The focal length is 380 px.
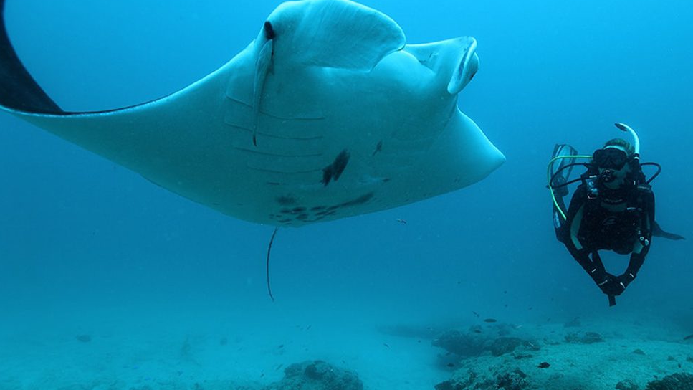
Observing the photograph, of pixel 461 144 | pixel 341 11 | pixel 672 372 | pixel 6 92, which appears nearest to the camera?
pixel 341 11

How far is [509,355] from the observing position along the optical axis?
16.9 ft

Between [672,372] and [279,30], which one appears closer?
[279,30]

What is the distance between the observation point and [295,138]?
2.07 metres

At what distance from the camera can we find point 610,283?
3.59 meters

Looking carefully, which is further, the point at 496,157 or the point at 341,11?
the point at 496,157

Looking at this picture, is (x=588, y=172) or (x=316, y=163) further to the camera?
(x=588, y=172)

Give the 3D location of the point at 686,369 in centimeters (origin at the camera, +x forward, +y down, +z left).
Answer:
(363, 169, -330)

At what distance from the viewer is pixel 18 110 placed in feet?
5.52

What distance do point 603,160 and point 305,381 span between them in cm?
724

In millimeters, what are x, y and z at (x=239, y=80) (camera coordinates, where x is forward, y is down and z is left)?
(1755, -529, 493)

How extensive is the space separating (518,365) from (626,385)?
133 cm

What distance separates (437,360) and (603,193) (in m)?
10.8

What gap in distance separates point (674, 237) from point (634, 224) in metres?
2.19

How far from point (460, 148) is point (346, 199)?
995 mm

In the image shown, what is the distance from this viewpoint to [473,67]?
190 cm

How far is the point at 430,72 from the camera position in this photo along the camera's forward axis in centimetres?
206

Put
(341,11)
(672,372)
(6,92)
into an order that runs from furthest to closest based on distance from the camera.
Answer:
1. (672,372)
2. (6,92)
3. (341,11)

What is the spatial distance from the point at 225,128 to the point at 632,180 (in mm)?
3947

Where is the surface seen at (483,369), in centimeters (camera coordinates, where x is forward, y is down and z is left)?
(482, 223, -175)

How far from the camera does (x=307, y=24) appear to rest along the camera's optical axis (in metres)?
1.46

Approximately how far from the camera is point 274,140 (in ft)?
6.83

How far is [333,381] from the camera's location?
8.45 m
